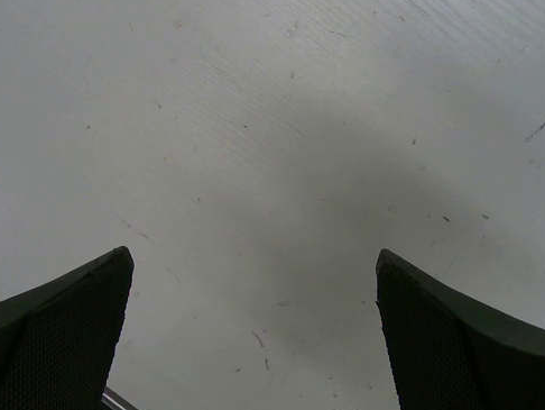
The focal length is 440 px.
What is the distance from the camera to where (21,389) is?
0.276 ft

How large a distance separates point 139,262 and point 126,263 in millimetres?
203

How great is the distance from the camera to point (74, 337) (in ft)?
0.35

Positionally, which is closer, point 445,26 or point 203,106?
point 445,26

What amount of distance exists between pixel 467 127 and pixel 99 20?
0.24 metres

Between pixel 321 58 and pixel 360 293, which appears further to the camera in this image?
pixel 360 293

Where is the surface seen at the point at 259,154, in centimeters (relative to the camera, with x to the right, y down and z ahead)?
(-0.8, -3.3, 28.5)

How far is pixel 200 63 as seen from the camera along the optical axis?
276 mm

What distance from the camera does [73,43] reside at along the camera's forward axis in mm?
293

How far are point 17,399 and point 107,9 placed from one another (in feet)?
0.86

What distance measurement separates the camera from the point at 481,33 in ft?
0.77

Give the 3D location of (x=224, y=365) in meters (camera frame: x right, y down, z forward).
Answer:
(-0.038, 0.128, 0.349)

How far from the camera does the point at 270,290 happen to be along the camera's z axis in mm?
316

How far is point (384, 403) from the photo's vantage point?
323 mm

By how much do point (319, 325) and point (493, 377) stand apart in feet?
0.83

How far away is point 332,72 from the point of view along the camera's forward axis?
0.847 feet

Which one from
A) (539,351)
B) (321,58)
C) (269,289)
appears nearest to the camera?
(539,351)

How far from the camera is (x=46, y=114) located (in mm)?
316

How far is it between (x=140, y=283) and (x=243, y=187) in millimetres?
122

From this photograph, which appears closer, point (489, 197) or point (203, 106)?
point (489, 197)

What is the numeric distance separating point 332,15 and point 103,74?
15.6cm

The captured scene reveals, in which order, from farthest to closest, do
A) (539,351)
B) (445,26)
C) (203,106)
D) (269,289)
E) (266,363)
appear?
(266,363) > (269,289) > (203,106) > (445,26) > (539,351)

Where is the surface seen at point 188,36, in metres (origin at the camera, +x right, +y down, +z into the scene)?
(-0.052, -0.104, 0.272)
